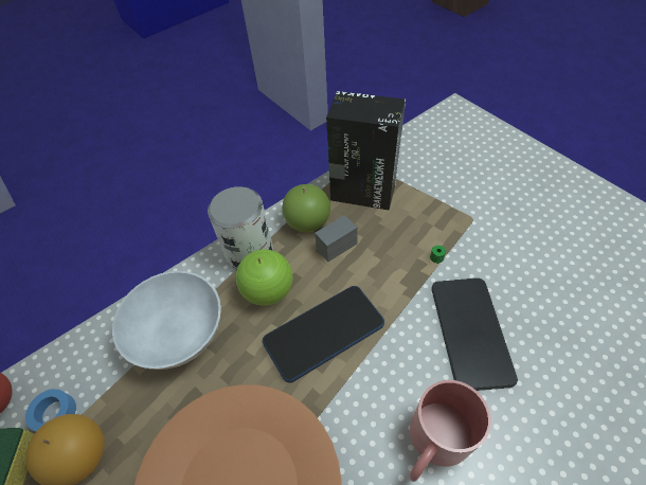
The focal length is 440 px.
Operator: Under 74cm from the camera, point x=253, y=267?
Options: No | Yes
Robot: Yes
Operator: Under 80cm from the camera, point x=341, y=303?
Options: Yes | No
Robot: Yes
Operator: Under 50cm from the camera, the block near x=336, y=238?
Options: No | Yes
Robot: No
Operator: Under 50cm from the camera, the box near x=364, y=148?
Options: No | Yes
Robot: No
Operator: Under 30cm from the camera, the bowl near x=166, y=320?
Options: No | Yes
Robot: No
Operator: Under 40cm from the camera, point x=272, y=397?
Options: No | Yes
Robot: No
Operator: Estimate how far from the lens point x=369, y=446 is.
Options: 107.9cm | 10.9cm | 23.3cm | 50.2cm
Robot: 50.2cm
